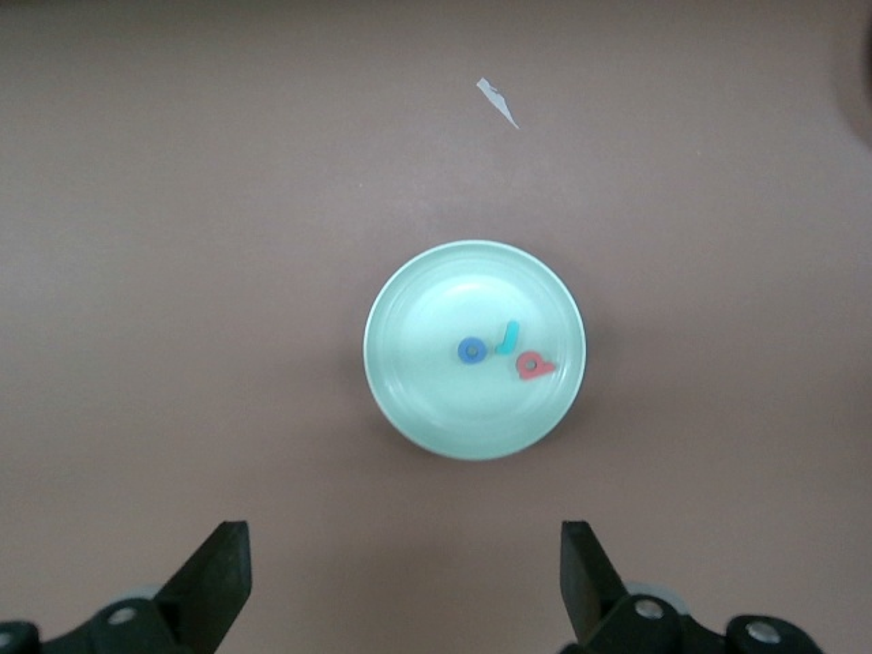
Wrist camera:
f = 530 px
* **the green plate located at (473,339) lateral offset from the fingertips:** right by 4.0 centimetres
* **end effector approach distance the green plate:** 32.5 centimetres
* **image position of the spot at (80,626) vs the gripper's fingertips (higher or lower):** lower
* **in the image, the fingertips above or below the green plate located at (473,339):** below
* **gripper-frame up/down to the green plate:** up by 2.7 centimetres
